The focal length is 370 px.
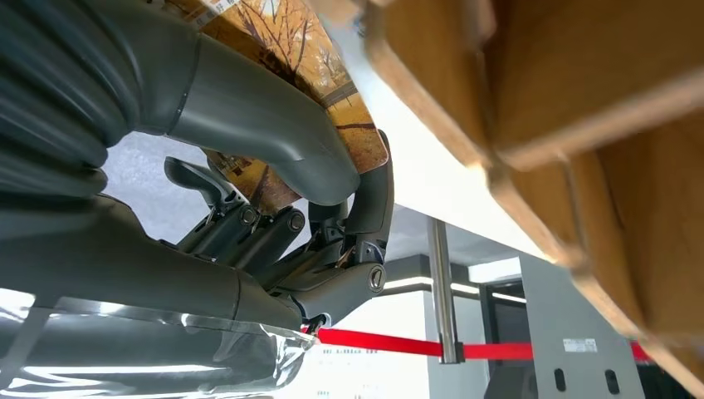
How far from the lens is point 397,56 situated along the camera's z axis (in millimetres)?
39

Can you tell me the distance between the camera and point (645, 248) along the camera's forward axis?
0.069 m

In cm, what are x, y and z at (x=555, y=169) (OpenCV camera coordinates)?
(3.2, -0.5, 5.8)

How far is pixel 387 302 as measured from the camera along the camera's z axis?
2684 mm

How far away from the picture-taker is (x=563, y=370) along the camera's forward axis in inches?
31.62

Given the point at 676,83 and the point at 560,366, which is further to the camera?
the point at 560,366

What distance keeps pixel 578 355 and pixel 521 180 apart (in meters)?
0.953

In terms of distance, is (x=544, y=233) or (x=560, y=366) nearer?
(x=544, y=233)

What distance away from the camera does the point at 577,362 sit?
2.618 ft

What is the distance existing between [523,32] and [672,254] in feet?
0.168

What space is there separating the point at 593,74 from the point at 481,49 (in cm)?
1.6

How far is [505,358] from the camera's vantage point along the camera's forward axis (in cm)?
111.1

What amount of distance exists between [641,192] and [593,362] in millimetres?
917

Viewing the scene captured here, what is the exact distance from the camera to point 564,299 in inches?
34.07

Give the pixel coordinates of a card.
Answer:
[321,62]

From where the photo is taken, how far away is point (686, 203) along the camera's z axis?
6.5 centimetres

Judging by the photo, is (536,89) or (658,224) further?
(658,224)

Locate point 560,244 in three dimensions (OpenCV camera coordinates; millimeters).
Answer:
(30, 6, 53)
